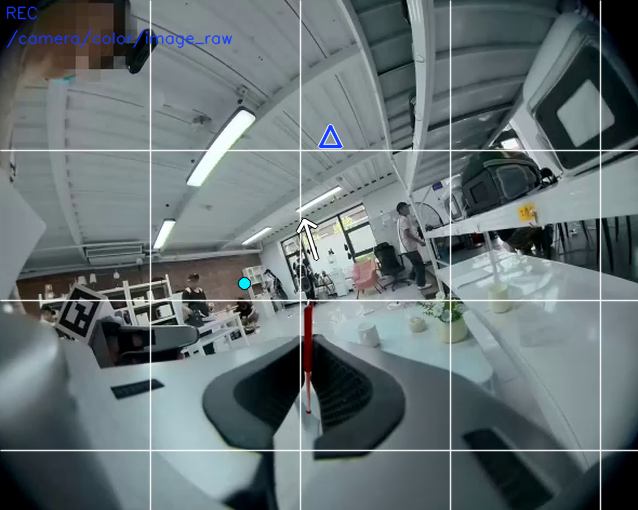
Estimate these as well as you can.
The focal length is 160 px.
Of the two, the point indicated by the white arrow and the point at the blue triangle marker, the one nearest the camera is the point at the blue triangle marker.
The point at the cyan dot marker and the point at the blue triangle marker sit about 4.8 m from each other.
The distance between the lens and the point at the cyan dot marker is 5.1 m.
